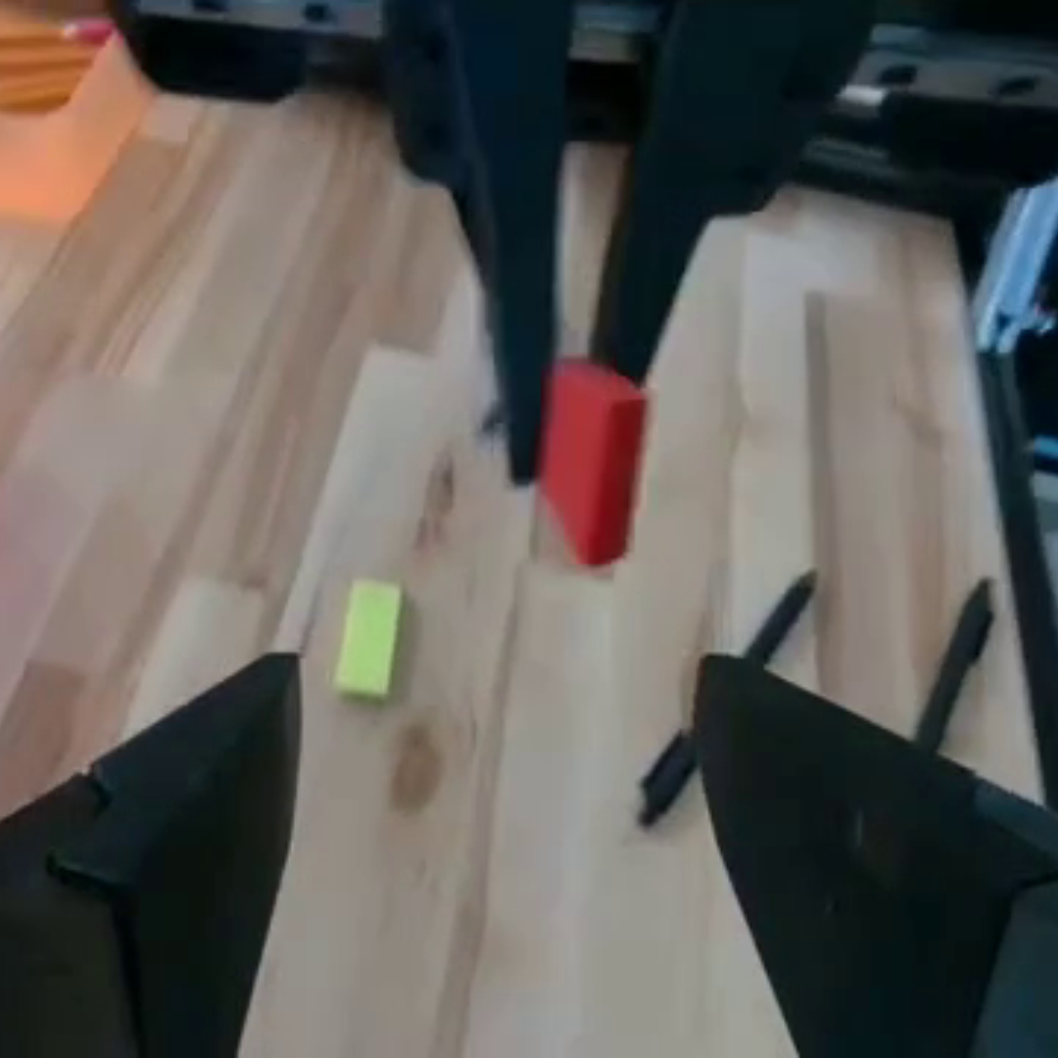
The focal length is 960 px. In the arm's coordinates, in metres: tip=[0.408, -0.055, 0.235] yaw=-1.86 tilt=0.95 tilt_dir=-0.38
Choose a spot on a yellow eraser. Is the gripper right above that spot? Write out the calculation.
Yellow eraser: at (368, 639)
Where the gripper would land: (376, 1014)
Offset right in the picture ≈ -0.007 m
Offset up in the picture ≈ 0.136 m
Picture right, in the arm's axes = (cos(yaw), sin(yaw)) = (cos(-1.86), sin(-1.86)) = (-0.285, -0.958)
Picture up, in the arm's axes = (-sin(yaw), cos(yaw)) = (0.958, -0.285)
Move = offset right × picture right + offset up × picture up = -0.007 × (-0.285, -0.958) + 0.136 × (0.958, -0.285) = (0.132, -0.032) m
Goal = tip + move = (0.408, -0.055) + (0.132, -0.032) = (0.540, -0.087) m
Distance to move = √(0.132² + (-0.032)²) = 0.136 m
Lined up (within 0.02 m)? 0.136 ≥ 0.02, so no
